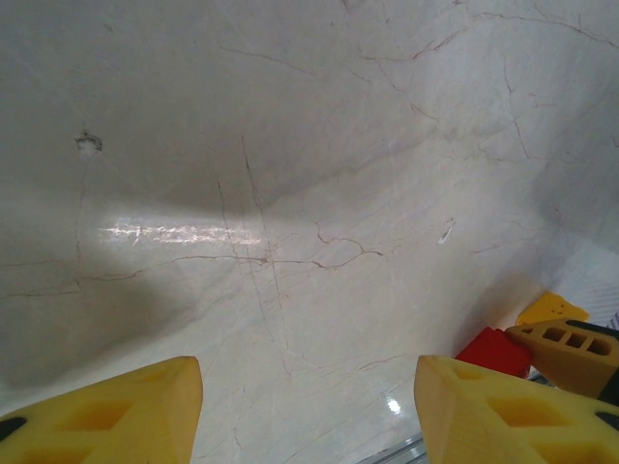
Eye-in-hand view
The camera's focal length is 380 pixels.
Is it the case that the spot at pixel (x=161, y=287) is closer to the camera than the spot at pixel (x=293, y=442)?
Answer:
yes
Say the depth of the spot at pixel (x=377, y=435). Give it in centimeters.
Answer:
23.6 centimetres
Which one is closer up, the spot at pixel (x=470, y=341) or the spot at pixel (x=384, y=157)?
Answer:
the spot at pixel (x=384, y=157)
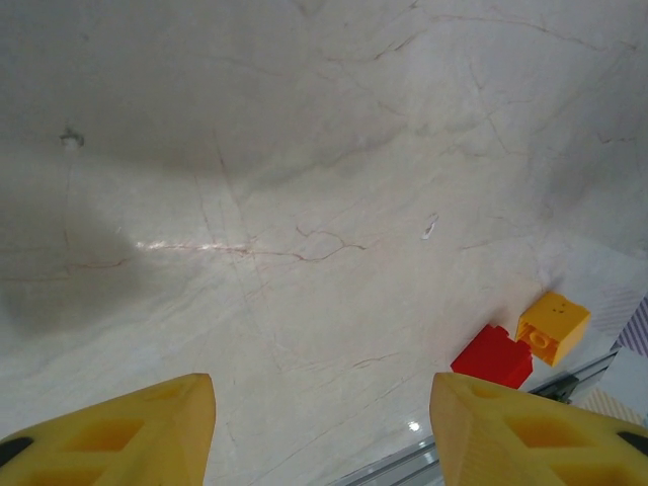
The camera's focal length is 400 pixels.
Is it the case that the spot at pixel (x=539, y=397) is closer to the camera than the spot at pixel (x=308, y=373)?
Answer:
yes
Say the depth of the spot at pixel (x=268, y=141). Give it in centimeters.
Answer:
10.9 centimetres
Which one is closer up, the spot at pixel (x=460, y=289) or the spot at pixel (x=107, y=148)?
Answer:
the spot at pixel (x=107, y=148)
